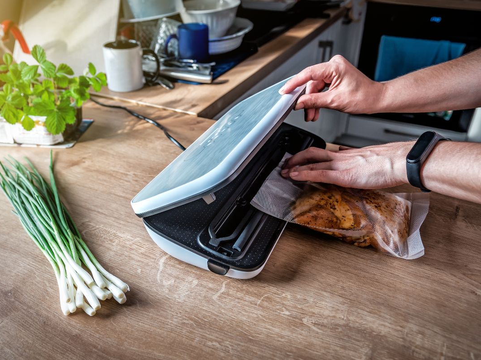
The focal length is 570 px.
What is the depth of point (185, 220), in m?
0.834
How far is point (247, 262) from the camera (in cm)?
76.7
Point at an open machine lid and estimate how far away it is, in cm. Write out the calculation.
Pixel: (217, 151)
Endpoints: (138, 214), (304, 86)
Apparent size = √((304 - 138)² + (214 - 86)²) = 210 px
Real size ≈ 29.6 cm
Depth = focal length · real size / apparent size = 570 · 29.6 / 210 = 80.3 cm
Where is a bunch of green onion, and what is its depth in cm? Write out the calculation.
Pixel: (57, 238)
Endpoints: (7, 159), (100, 308)
Apparent size = √((100 - 7)² + (308 - 159)²) = 176 px
Real size ≈ 26.0 cm
Depth = focal length · real size / apparent size = 570 · 26.0 / 176 = 84.2 cm
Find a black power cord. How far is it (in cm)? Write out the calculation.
Pixel: (143, 118)
Endpoints: (91, 97), (185, 148)
Apparent size = √((185 - 91)² + (148 - 97)²) = 107 px
Real size ≈ 21.8 cm
Depth = focal length · real size / apparent size = 570 · 21.8 / 107 = 116.1 cm
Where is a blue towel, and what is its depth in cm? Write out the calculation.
Pixel: (411, 55)
Endpoints: (377, 62), (465, 46)
Apparent size = √((465 - 377)² + (62 - 46)²) = 89 px
Real size ≈ 33.1 cm
Depth = focal length · real size / apparent size = 570 · 33.1 / 89 = 212.0 cm
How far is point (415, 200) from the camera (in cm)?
90.2
